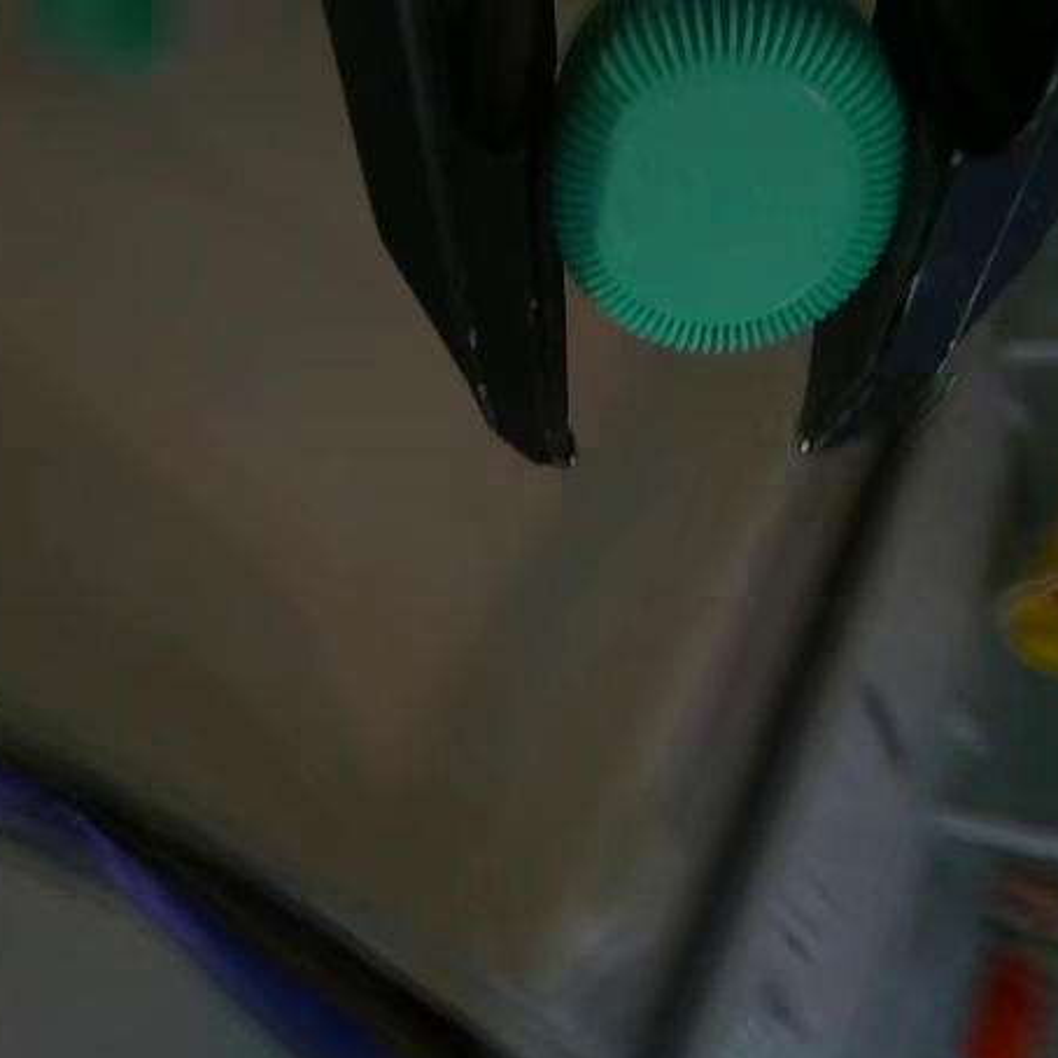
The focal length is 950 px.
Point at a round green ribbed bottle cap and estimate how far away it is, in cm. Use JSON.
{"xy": [730, 129], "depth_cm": 6.9}
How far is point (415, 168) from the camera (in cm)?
6.9
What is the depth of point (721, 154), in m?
0.07
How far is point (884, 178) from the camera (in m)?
0.07
